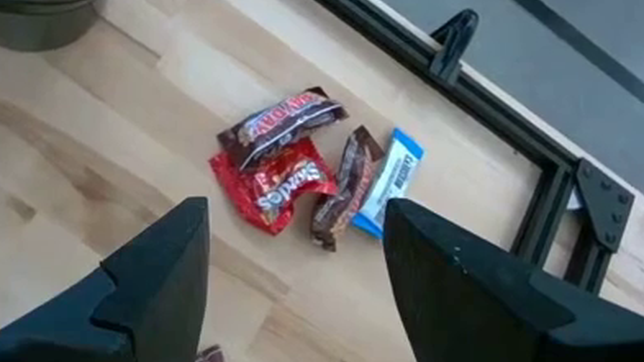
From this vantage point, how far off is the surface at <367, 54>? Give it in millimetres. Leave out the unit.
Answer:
461
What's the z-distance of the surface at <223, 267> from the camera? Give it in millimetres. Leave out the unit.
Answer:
383
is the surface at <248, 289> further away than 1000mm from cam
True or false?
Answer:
false
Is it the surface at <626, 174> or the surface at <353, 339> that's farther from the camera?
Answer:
surface at <626, 174>
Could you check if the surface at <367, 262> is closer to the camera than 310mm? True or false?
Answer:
false
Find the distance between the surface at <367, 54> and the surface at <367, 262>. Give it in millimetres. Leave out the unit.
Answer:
176
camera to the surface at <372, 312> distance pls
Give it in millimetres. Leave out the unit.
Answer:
418
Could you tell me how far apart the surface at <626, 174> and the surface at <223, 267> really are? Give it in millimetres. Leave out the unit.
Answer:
1656
